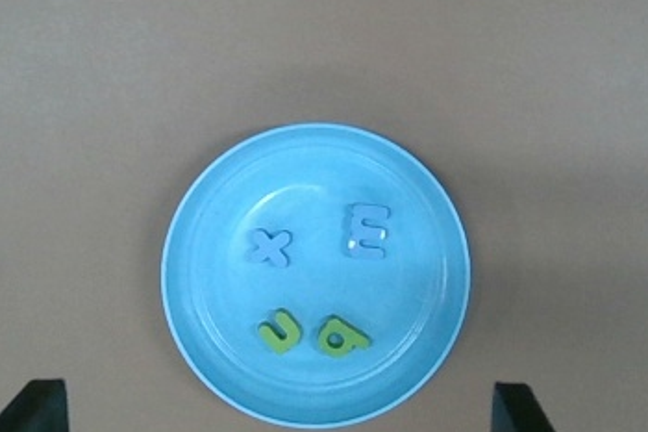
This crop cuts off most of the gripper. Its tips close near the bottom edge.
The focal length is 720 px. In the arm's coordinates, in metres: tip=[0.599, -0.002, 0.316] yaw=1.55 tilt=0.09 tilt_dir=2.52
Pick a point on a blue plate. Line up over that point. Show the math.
Blue plate: pixel (315, 258)
Where the gripper would land: (285, 239)
Offset right in the picture ≈ 0.020 m
Offset up in the picture ≈ -0.014 m
Picture right, in the arm's axes = (cos(yaw), sin(yaw)) = (cos(1.55), sin(1.55)) = (0.021, 1.000)
Picture up, in the arm's axes = (-sin(yaw), cos(yaw)) = (-1.000, 0.021)
Move = offset right × picture right + offset up × picture up = 0.020 × (0.021, 1.000) + (-0.014) × (-1.000, 0.021) = (0.014, 0.020) m
Target = tip + move = (0.599, -0.002) + (0.014, 0.020) = (0.613, 0.018) m
Length of the move = √(0.014² + 0.020²) = 0.024 m
Lined up already (within 0.02 m)? 0.024 ≥ 0.02, so no
